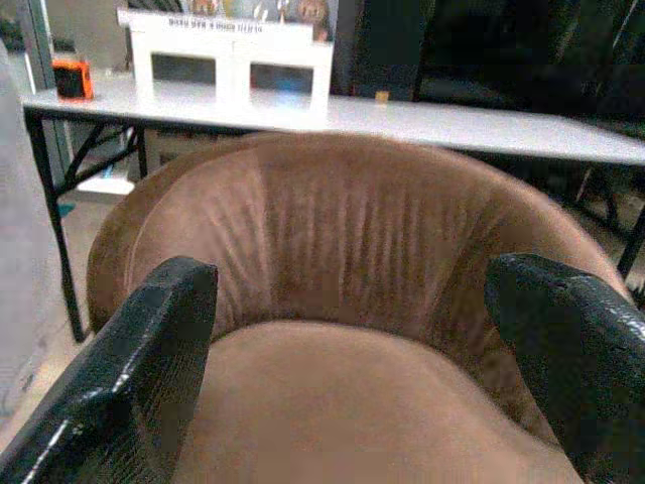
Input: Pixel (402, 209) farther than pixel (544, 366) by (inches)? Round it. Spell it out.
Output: Twenty-seven inches
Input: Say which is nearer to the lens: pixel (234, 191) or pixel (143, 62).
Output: Pixel (234, 191)
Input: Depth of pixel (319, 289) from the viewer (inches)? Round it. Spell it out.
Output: Thirty-one inches
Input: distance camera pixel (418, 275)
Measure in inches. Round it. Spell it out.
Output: Thirty inches
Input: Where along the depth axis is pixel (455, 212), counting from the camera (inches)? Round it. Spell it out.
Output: Thirty inches
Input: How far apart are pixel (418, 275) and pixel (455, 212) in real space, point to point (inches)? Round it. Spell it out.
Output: Five inches
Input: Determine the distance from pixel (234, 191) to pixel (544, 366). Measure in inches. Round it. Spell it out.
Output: Twenty-seven inches
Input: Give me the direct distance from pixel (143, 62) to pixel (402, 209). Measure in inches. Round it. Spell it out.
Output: Forty-eight inches
